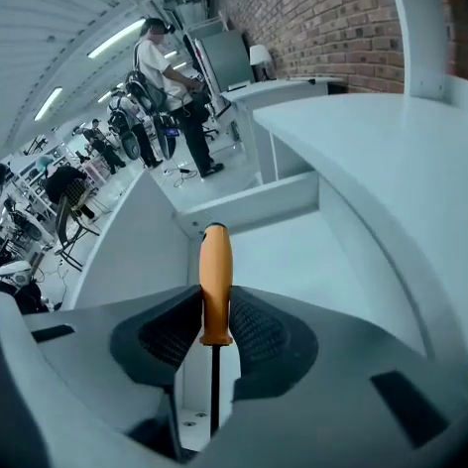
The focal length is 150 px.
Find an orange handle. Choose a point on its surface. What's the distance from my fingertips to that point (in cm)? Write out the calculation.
Where the fingertips would meet: pixel (208, 285), depth ≈ 10.7 cm
Orange handle: pixel (215, 260), depth ≈ 11.8 cm
Forward = object depth - fingertip depth = 11.8 - 10.7 = 1.1 cm
Right of the fingertips ≈ 0.6 cm
Down from the fingertips ≈ -1.7 cm
Straight-line distance = √(forward² + right² + down²) = √(1.1² + 0.6² + (-1.7)²) = 2.1 cm
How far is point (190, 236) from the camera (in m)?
0.333
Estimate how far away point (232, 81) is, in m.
1.560
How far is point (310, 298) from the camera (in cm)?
18.4
